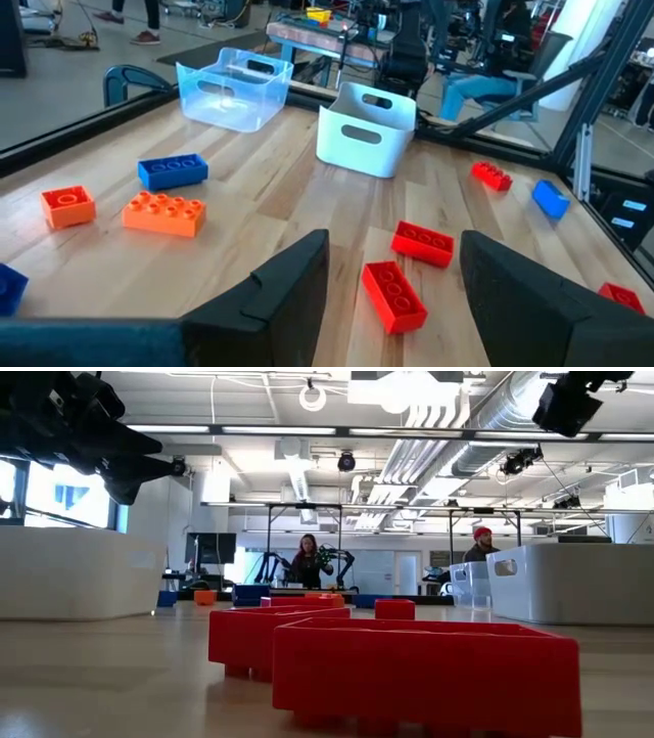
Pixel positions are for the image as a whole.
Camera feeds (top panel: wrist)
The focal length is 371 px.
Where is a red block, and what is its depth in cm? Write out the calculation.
Location: (394, 295)
Endpoints: (375, 261), (411, 331)
Apparent size = sqrt((411 - 375)^2 + (331 - 261)^2) = 79 px
Physical size ≈ 6.9 cm
Depth = focal length * physical size / apparent size = 371 * 6.9 / 79 = 32.4 cm
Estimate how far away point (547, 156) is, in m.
0.757
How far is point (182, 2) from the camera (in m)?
5.217
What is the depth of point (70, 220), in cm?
31.8
